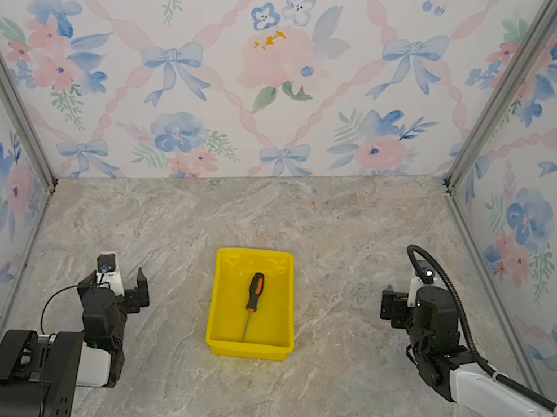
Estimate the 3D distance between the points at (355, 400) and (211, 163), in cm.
71.7
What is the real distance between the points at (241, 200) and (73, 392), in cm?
75.8
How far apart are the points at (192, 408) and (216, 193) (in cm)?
58.4
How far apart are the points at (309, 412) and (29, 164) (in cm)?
94.9
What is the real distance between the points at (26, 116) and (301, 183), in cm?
76.1
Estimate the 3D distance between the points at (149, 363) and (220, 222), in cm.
40.9
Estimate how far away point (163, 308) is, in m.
0.972
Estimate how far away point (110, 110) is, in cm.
108.4
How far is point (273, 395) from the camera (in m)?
0.852
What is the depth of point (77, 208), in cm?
116.7
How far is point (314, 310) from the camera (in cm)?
97.2
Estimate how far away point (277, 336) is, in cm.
92.5
